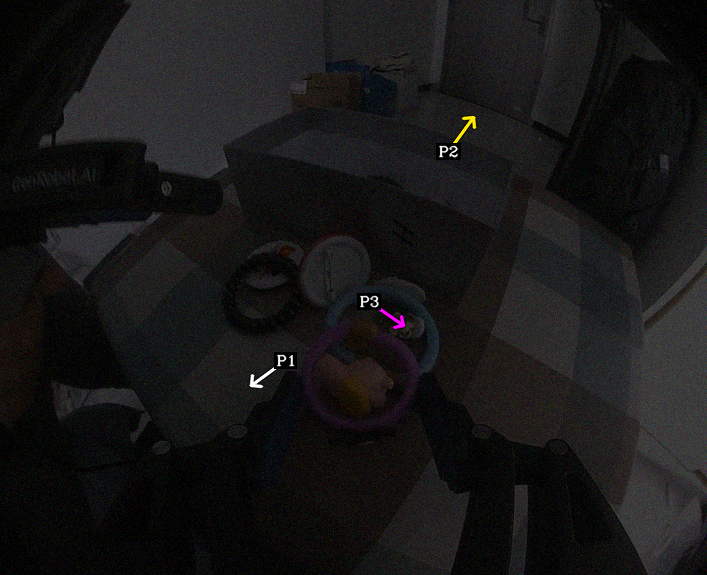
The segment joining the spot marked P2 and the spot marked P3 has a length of 2071 millimetres.
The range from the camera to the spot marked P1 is 127 millimetres.
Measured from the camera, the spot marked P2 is 1481 millimetres away.
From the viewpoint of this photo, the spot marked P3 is 138 millimetres away.
